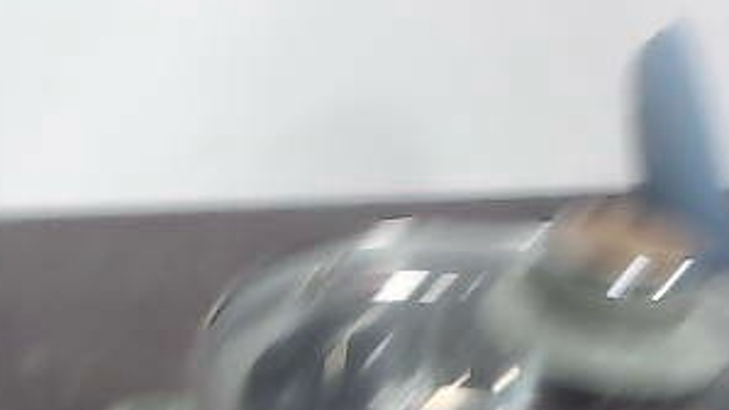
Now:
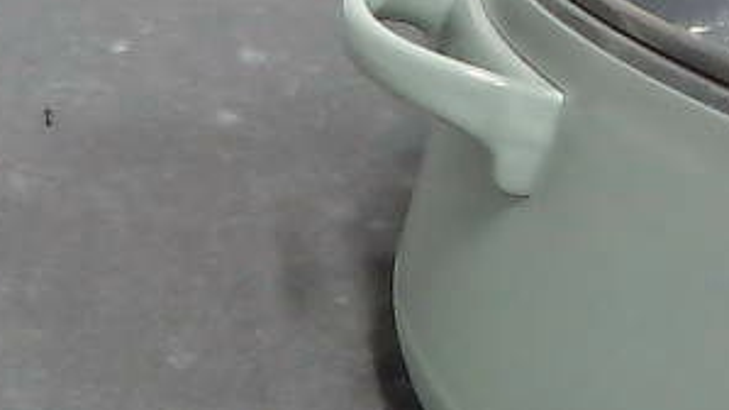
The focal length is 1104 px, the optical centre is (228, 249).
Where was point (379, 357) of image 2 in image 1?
out of view
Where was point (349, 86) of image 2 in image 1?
[121, 380]
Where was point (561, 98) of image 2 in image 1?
out of view
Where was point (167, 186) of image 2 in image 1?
out of view
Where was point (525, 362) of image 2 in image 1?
out of view
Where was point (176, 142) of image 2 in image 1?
out of view
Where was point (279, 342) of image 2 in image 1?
out of view
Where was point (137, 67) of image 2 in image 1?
out of view
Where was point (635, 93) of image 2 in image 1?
out of view
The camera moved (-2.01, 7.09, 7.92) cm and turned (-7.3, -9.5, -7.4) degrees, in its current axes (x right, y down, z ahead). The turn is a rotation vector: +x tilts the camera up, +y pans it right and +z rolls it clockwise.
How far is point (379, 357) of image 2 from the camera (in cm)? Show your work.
In image 1: out of view, so can't triangulate
Depth ≈ 35.1 cm
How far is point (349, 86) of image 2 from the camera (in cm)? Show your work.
In image 1: (121, 380)
Lens distortion: small
With the camera's turn undone = (121, 380) rotated by (7.3, 9.5, 7.4) degrees = (298, 236)
Disparity in y = 236 − 86 = 150 px
Pixels from centre = 236 − 249 = -13 px
Depth = (focal length × move down − pixels from centre × move ahead) ÷ disparity = (1104 × 7.09 − (-13) × 7.92) ÷ 150 = (7827.36 − (-102.96)) ÷ 150 = 7930.32 ÷ 150 = 52.9 cm
